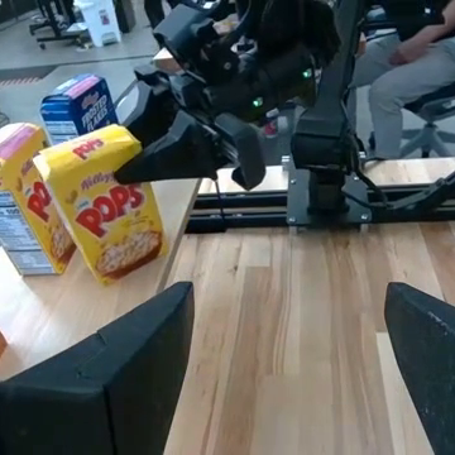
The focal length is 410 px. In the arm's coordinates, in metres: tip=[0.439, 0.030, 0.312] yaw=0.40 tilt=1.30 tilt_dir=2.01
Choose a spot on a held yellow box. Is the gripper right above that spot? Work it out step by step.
Held yellow box: pixel (110, 207)
Where the gripper would land: below the picture
Offset right in the picture: about -0.148 m
Offset up in the picture: about 0.213 m
Picture right, in the arm's axes = (cos(yaw), sin(yaw)) = (cos(0.40), sin(0.40)) = (0.921, 0.389)
Picture up, in the arm's axes = (-sin(yaw), cos(yaw)) = (-0.389, 0.921)
Move = offset right * picture right + offset up * picture up = -0.148 * (0.921, 0.389) + 0.213 * (-0.389, 0.921) = (-0.219, 0.139) m
Goal = tip + move = (0.439, 0.030) + (-0.219, 0.139) = (0.220, 0.169) m
Distance to move = sqrt((-0.219)^2 + 0.139^2) = 0.259 m
Lined up (within 0.02 m)? 0.259 >= 0.02, so no
